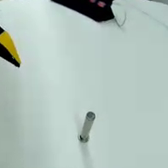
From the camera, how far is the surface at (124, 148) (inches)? 9.7
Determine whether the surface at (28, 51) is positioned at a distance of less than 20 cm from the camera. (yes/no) No
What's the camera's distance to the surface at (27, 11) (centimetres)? 50.7
